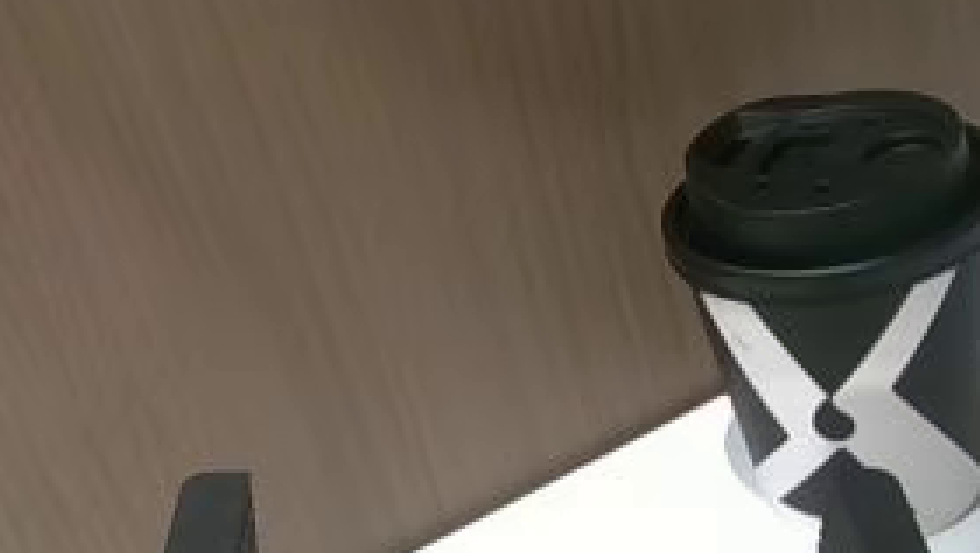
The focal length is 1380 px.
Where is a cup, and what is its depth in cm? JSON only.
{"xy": [831, 218], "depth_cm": 33.0}
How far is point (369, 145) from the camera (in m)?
0.388
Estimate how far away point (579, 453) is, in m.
0.454
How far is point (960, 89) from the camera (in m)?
0.476
